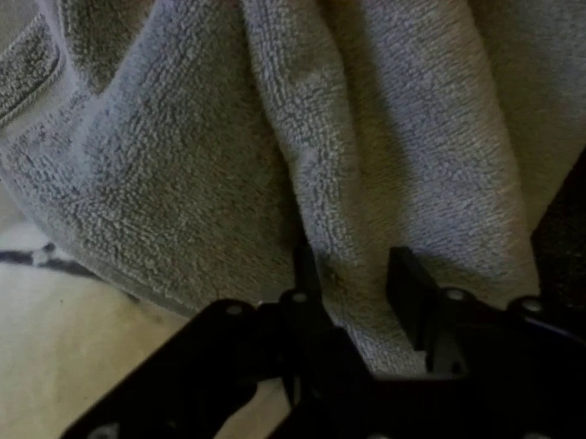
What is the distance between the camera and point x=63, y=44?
The depth is 17.4 centimetres.
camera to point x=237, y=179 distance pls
Its depth is about 16.2 centimetres.
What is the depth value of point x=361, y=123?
The camera is 18.1 centimetres from point x=361, y=123.
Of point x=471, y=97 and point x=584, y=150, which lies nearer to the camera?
Point x=471, y=97, it seems.
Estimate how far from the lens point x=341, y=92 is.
The depth is 16.3 centimetres.
